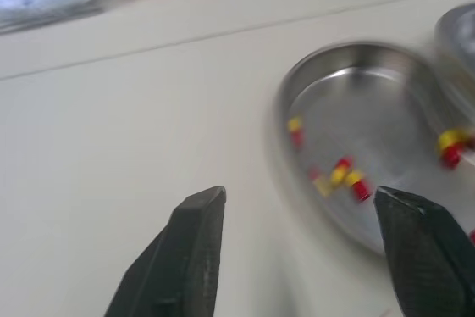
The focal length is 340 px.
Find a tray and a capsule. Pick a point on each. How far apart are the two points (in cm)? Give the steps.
Tray: pixel (371, 103), depth ≈ 22.6 cm
Capsule: pixel (356, 181), depth ≈ 19.2 cm
Offset in the image plane ≈ 5.4 cm
Depth offset = 22.6 - 19.2 = 3.4 cm
Total distance = √(offset in the image plane² + depth offset²) = √(5.4² + 3.4²) = 6.4 cm
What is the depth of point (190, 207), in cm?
7.9
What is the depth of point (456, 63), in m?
0.240
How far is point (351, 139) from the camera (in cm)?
21.2
